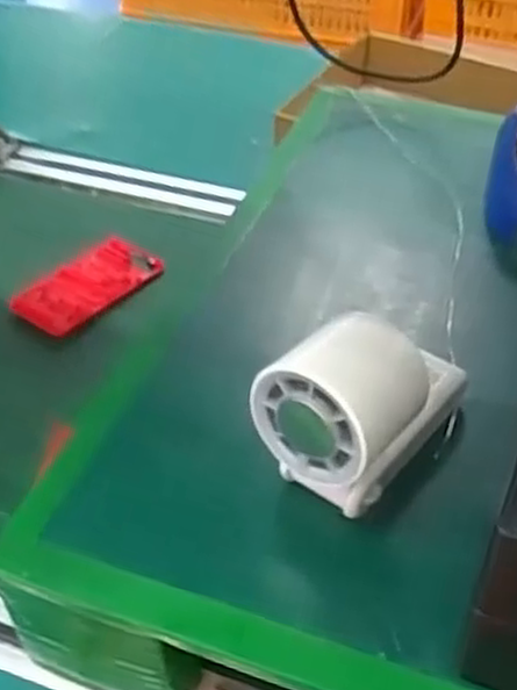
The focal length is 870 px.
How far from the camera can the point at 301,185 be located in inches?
24.66

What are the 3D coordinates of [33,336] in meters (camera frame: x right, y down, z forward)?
(-0.174, -0.005, 0.679)

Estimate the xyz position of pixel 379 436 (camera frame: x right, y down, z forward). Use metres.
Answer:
(0.053, 0.040, 0.376)

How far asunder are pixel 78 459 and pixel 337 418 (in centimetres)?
16.3

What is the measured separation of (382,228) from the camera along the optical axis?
1.952 feet

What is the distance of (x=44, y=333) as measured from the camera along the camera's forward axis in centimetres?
68.0

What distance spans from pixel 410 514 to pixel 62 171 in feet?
1.830

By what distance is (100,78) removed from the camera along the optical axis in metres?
1.224

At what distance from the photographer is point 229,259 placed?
587mm

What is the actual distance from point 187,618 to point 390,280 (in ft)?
0.872

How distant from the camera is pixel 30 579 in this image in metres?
0.403

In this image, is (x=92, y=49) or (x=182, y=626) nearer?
(x=182, y=626)

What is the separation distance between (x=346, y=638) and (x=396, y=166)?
37.6 cm

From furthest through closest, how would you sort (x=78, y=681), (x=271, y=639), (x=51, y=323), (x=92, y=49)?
(x=92, y=49)
(x=51, y=323)
(x=78, y=681)
(x=271, y=639)

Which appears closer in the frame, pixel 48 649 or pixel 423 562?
pixel 423 562

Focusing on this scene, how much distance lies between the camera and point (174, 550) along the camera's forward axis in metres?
0.415

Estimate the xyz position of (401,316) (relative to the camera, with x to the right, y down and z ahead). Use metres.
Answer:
(0.088, -0.016, 0.534)

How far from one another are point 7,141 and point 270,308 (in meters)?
0.437

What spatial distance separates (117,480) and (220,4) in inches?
61.63

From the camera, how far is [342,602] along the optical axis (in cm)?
38.7

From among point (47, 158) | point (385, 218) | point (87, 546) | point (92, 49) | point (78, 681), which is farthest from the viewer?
point (92, 49)

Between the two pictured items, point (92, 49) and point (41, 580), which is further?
point (92, 49)

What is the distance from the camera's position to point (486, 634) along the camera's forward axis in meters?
0.361
